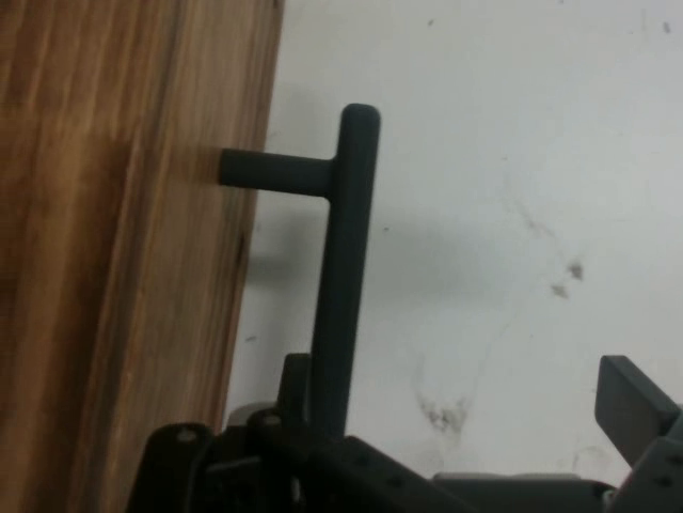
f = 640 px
further back: point x=14, y=36 or the handle seen at x=347, y=247: handle seen at x=347, y=247
the handle seen at x=347, y=247 distance from point x=426, y=455 (centimetres): 10.8
point x=154, y=385 depth (from camera) (centimetres): 18.3
camera range to point x=386, y=407 (centimetres): 27.7
sensor-to-point x=509, y=340 distance (centimetres): 28.1
point x=448, y=457 depth (centimetres): 27.2
Euclidean point x=386, y=407–point x=446, y=421 (centimetres): 2.6
viewer distance to point x=446, y=421 (centimetres): 27.5
